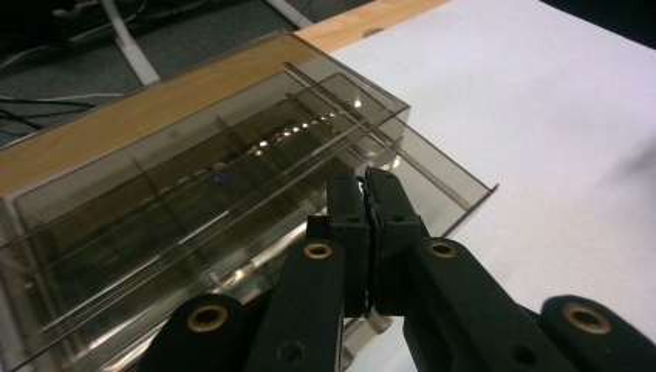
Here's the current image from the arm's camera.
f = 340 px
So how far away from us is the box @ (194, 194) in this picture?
approx. 26.0 centimeters
